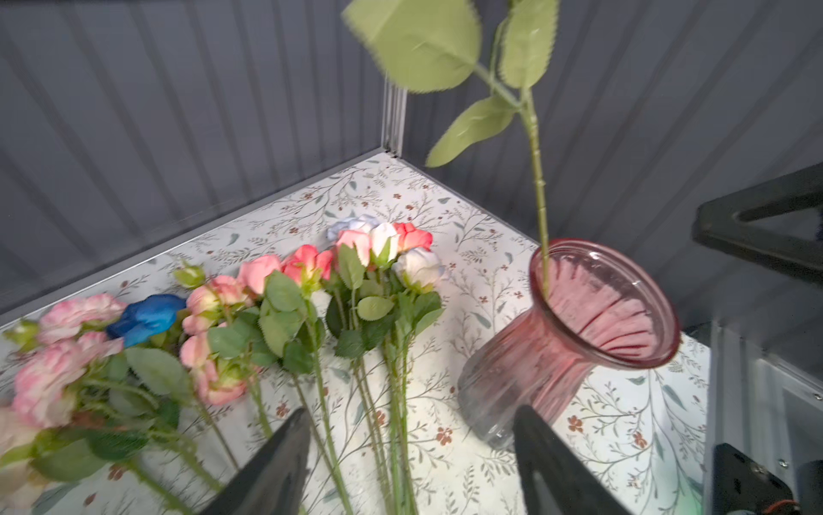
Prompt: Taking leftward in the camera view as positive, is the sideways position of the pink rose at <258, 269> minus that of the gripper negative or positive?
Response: Positive

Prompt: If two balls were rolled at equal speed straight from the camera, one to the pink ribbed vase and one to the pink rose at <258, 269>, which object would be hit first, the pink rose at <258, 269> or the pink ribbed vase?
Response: The pink ribbed vase

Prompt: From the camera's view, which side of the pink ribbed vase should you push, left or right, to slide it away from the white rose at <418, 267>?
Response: Left

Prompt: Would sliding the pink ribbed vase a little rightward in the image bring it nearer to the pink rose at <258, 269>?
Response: No

